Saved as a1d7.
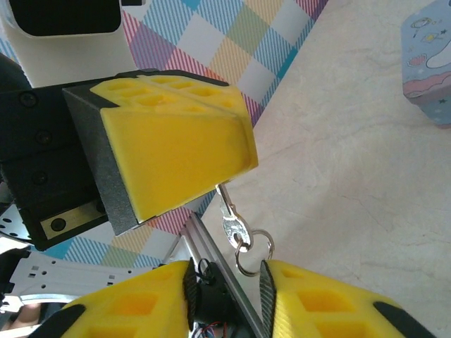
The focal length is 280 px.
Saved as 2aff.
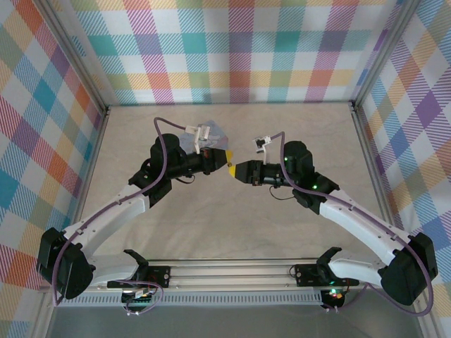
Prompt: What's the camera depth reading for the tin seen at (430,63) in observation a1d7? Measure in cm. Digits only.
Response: 28.9

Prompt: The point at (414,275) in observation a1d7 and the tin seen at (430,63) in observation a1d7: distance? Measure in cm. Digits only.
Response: 22.3

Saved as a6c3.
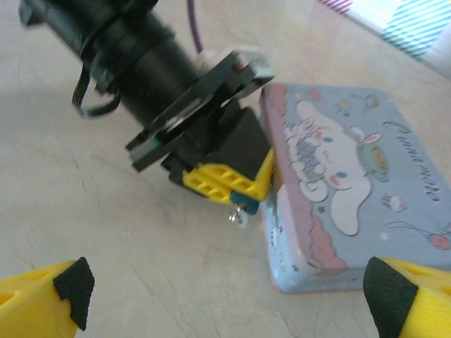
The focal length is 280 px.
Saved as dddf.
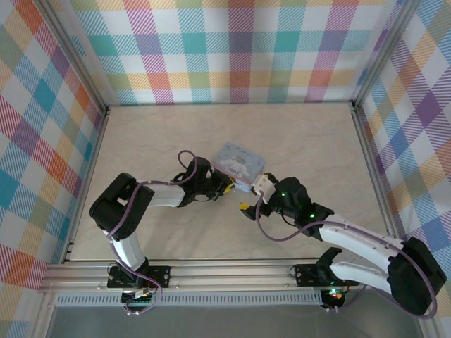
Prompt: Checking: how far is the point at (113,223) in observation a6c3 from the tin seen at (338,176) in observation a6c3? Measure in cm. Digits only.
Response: 18.8

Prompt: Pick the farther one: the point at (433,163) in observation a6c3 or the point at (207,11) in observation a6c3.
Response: point at (207,11) in observation a6c3

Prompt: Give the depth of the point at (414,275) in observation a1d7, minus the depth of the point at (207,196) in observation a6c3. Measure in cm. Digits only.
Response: 7.0

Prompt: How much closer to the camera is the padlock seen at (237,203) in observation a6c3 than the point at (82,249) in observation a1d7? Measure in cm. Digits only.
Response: 49.2

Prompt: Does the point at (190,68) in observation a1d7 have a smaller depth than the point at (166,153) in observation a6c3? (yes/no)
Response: no

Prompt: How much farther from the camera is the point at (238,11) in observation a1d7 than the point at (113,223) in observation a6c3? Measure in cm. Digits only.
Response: 41.9

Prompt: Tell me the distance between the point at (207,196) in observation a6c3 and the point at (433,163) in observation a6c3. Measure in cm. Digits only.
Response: 18.3

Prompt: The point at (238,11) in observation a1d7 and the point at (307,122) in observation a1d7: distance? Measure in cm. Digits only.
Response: 33.8

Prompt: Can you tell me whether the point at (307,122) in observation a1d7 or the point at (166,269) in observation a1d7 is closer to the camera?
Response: point at (166,269) in observation a1d7

